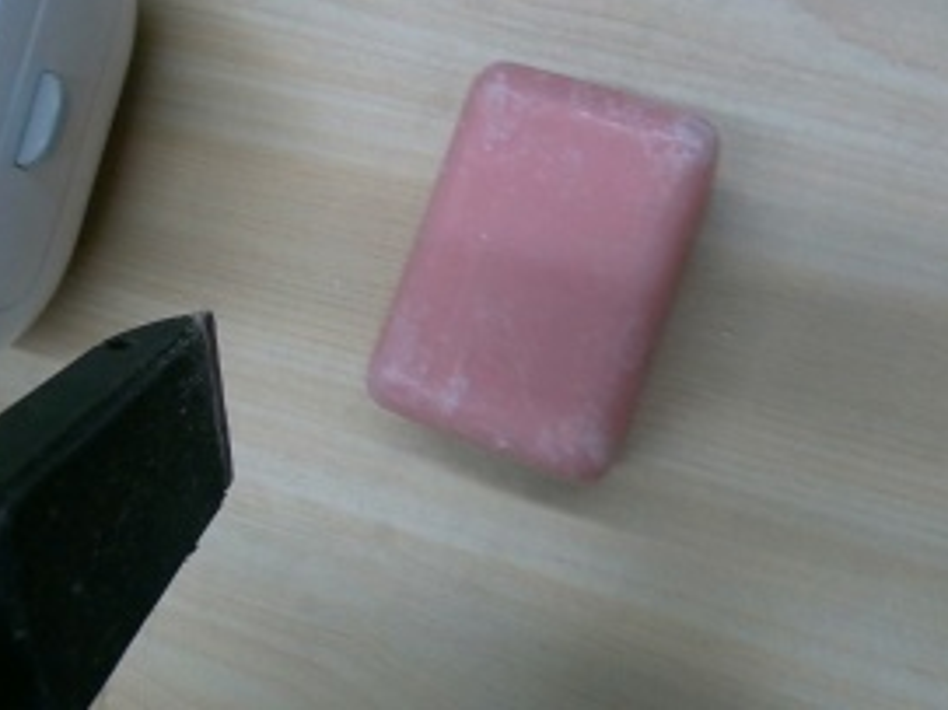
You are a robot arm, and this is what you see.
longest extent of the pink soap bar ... 72 mm
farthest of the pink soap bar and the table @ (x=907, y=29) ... the table
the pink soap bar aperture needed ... 51 mm
